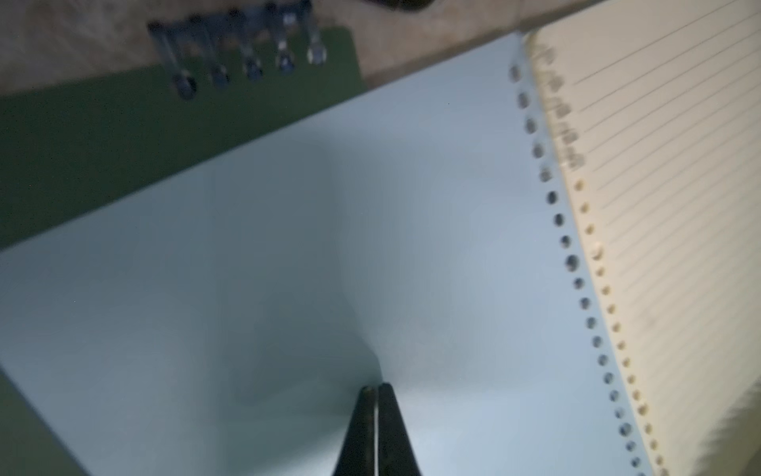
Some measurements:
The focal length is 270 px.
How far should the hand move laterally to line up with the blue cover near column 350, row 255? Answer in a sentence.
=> Lining my fingers up with the blue cover near column 350, row 255 takes a sideways move of 9mm left.
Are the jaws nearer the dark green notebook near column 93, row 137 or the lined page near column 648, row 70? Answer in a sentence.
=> Out of the dark green notebook near column 93, row 137 and the lined page near column 648, row 70, the TCP is closer to the dark green notebook.
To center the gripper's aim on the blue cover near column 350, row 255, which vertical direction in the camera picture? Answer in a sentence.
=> In the gripper's camera frame, the direction toward the blue cover near column 350, row 255 is up.
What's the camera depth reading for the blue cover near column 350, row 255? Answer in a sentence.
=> Along the camera's viewing axis, the blue cover near column 350, row 255 is 89mm out.
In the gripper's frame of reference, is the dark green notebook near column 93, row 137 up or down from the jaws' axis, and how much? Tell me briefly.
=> Shift 79mm up.
